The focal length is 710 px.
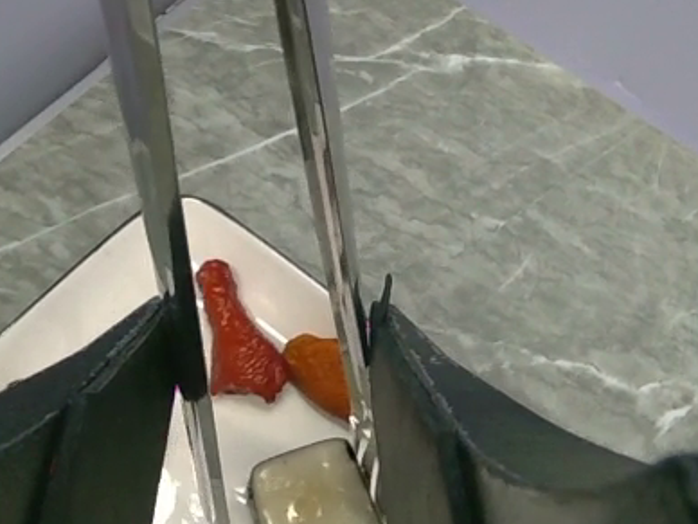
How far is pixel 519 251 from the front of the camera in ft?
1.178

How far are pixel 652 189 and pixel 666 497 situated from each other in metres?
0.388

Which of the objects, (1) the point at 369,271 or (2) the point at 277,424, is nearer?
(2) the point at 277,424

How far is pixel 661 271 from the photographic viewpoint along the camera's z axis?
0.371 m

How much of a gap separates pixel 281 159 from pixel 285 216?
33 mm

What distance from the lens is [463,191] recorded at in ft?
1.206

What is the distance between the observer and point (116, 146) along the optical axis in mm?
339

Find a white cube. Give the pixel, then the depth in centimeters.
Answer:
(312,506), 25.9 centimeters

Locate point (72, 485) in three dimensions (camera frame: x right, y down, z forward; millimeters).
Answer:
(-32, 26, 80)

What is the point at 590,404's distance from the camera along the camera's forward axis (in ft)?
1.087

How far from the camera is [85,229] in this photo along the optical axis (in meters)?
0.318

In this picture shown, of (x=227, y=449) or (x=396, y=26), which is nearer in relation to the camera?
(x=227, y=449)

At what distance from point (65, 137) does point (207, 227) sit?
3.89 inches

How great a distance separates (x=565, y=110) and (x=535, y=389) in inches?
6.60

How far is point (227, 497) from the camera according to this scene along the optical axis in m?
0.272

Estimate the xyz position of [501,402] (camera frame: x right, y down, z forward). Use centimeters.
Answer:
(2.0, 1.8, 9.3)

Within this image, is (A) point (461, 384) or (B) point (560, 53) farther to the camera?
(B) point (560, 53)

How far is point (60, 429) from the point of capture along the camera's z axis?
79mm
